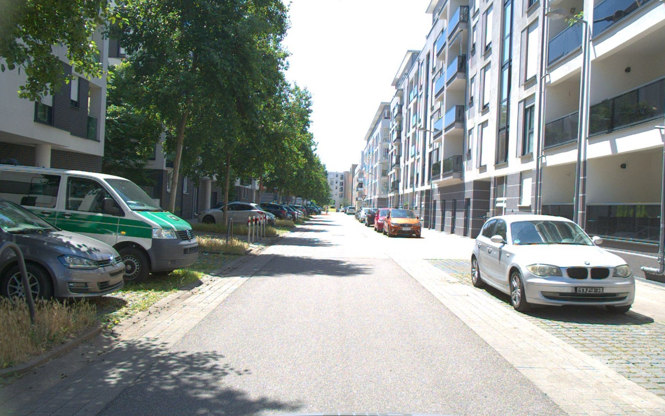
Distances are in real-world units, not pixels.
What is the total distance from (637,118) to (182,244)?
1160 centimetres

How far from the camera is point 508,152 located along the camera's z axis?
24549 mm

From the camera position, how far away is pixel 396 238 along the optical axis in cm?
2752

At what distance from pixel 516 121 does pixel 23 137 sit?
1856 centimetres

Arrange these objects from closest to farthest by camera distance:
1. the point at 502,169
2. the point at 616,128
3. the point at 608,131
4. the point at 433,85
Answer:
the point at 616,128, the point at 608,131, the point at 502,169, the point at 433,85

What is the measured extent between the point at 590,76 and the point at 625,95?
117 cm

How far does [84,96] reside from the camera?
905 inches

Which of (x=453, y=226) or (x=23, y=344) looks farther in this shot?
(x=453, y=226)

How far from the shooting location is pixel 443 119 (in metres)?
36.9

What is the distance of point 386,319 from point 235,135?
11201 millimetres

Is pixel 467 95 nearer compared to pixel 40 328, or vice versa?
pixel 40 328

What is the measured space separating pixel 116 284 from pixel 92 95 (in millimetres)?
19049

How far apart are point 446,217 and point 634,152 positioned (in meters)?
20.7

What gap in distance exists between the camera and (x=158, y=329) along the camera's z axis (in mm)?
6900

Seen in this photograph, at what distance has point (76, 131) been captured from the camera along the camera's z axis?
22.3m

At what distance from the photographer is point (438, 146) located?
1641 inches

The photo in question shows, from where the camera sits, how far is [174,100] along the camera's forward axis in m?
17.3

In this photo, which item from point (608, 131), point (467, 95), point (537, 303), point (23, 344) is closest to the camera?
point (23, 344)

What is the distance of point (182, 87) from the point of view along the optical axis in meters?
16.2

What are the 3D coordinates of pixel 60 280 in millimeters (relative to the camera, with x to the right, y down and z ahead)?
(-3611, 939, 7265)

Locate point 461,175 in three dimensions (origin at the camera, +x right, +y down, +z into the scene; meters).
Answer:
(7.31, -1.64, 33.00)

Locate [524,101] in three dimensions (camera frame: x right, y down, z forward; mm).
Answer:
(7658, -4035, 23012)

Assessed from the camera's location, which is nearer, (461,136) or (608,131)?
(608,131)
